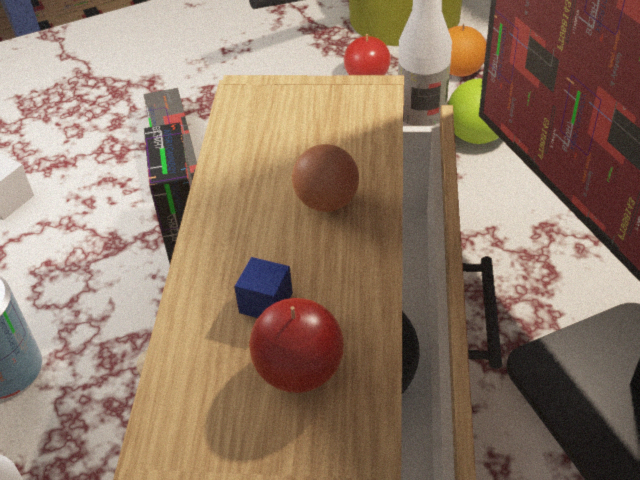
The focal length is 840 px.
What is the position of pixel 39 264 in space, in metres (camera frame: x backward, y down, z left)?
(-0.932, 0.027, 0.311)

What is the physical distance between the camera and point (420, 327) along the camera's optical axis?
2.693 ft

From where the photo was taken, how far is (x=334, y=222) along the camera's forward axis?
70.9 cm

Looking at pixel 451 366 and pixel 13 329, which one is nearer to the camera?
pixel 451 366

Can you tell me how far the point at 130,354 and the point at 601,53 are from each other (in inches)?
20.40

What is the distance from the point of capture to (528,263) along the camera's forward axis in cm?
89.8

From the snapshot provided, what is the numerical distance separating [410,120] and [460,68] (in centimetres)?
15.4

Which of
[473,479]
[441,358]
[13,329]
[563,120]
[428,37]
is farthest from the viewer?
[428,37]

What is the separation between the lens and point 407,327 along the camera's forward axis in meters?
0.775

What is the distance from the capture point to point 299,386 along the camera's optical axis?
22.12 inches

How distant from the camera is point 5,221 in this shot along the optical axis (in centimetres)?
98.3

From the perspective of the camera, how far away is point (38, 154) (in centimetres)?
106.7

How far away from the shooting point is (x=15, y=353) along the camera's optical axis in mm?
778

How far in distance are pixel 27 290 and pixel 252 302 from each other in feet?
1.260

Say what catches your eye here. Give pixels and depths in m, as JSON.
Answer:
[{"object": "block", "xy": [262, 286], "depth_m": 0.620}]

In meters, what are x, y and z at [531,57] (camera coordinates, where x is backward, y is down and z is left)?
(-0.730, -0.159, -0.184)

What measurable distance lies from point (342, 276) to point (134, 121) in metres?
0.545

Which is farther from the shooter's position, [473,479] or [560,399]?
[560,399]
